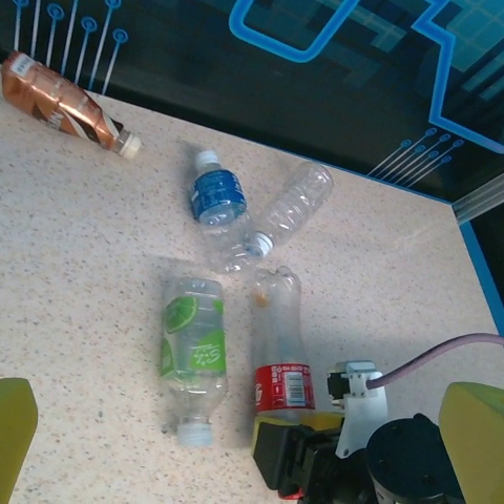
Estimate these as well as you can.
jaw tips to the blue-labelled bottle at (x=215, y=197) forward along the tool axis - 39.7 cm
lateral correction for the blue-labelled bottle at (x=215, y=197) - Left
the red label forward distance from tips along the gripper's pointing direction - 25.5 cm
the green-labelled bottle at (x=192, y=342) side relative to gripper (left/right) - Left
